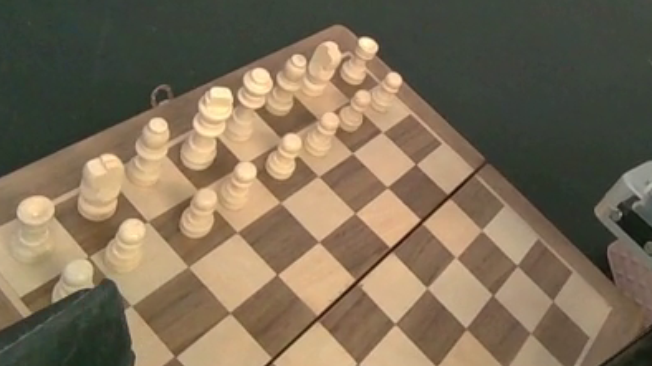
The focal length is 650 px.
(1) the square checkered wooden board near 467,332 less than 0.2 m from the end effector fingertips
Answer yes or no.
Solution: No
